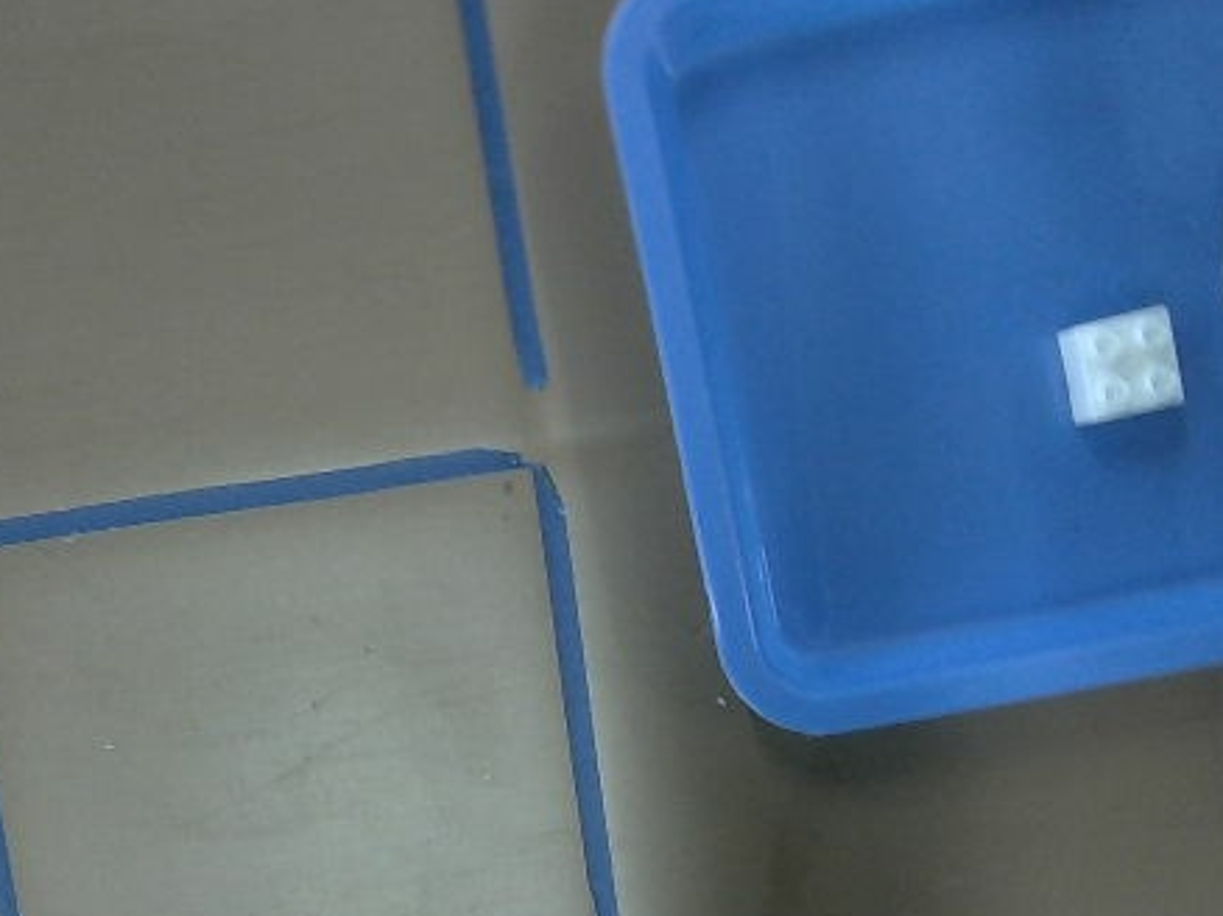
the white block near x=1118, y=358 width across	36mm.
